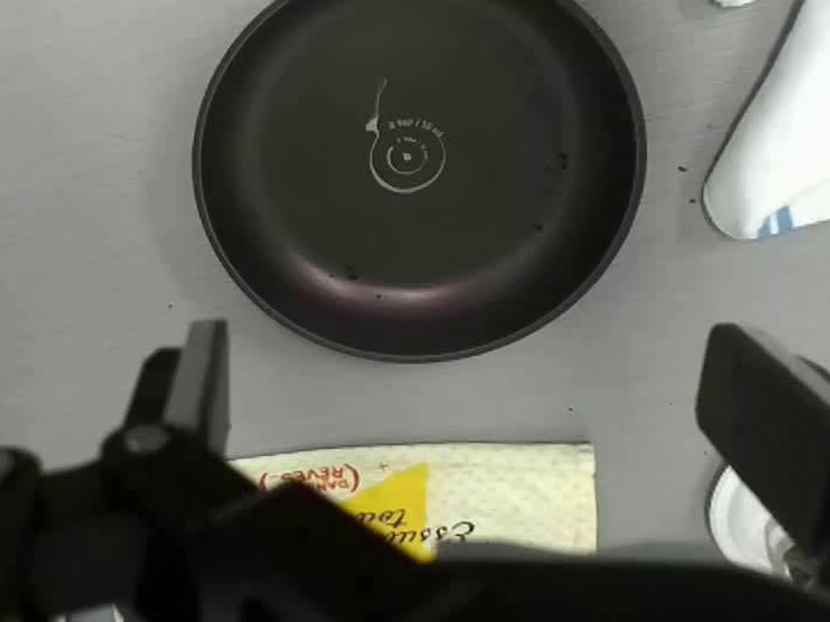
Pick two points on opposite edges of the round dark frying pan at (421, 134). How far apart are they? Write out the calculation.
True span ~ 31.1 cm
Edges: (268, 7), (607, 263)
Apparent span = sqrt((607 - 268)**2 + (263 - 7)**2) = 425 px
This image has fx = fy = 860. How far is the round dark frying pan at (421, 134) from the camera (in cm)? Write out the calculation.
Distance from the camera = focal length * true span / apparent span = 860 * 31.1 / 425 = 62.9 cm
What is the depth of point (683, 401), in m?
0.746
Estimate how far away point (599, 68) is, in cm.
58.4
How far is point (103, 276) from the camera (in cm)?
75.5
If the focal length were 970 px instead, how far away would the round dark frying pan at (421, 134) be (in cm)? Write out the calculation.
Distance from the camera = focal length * true span / apparent span = 970 * 31.1 / 425 = 71.0 cm
